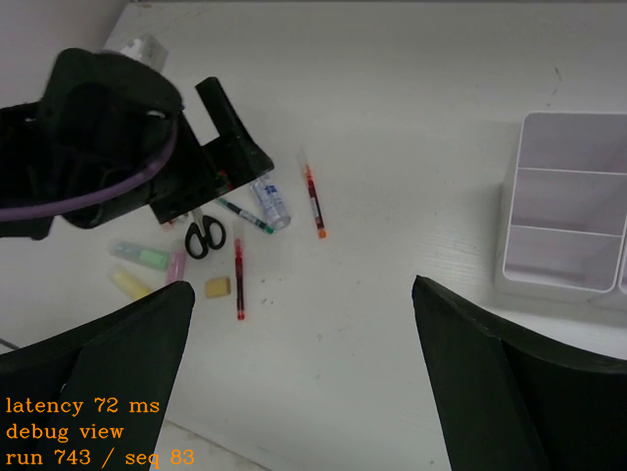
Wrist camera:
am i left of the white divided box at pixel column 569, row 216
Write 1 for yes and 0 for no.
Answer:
1
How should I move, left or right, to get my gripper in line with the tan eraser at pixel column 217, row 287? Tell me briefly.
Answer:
Easy: left.
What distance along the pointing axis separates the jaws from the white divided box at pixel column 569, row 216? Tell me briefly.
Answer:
Still 197 mm.
